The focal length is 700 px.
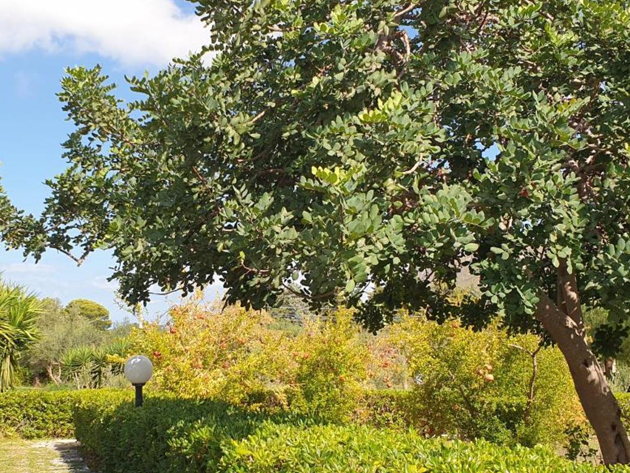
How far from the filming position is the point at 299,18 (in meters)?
4.99

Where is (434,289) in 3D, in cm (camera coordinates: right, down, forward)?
(117, 54, 724)

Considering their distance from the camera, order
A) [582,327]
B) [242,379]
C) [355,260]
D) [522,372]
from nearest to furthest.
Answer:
[355,260] < [582,327] < [522,372] < [242,379]

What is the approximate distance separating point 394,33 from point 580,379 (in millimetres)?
3518

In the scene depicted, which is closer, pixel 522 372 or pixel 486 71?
pixel 486 71

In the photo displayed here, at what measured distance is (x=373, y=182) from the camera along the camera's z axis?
4.48m

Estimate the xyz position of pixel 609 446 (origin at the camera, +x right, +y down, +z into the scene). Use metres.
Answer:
(2.65, 1.92, 6.63)

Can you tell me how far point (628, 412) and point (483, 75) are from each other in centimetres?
1728

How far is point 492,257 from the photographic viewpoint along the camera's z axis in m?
4.97

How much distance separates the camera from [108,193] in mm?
7482

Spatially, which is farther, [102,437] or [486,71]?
[102,437]

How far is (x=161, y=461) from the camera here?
6.28m

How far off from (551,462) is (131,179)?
5335 mm

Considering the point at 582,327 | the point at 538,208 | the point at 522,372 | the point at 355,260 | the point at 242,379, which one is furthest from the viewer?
the point at 242,379

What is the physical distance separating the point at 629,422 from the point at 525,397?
1118cm

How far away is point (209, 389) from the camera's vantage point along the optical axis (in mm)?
11567

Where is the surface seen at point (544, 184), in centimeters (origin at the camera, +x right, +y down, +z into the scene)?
(134, -29, 444)

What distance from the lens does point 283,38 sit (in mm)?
5191

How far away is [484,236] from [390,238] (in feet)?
4.27

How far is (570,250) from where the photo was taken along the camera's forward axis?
4547mm

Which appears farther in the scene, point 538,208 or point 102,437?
point 102,437

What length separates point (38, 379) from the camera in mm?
27426

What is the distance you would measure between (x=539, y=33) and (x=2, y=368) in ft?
49.0
